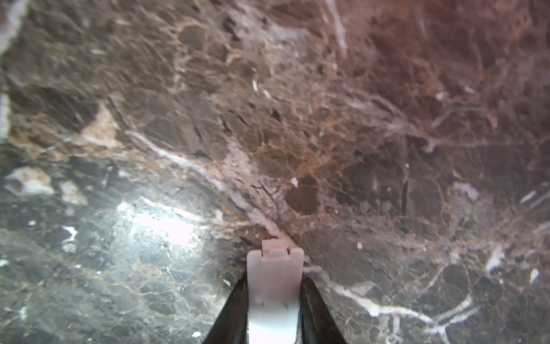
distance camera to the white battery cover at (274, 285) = 93 mm.
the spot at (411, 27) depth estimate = 75 mm.
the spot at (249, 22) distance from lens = 70 mm.
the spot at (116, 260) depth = 88 mm.
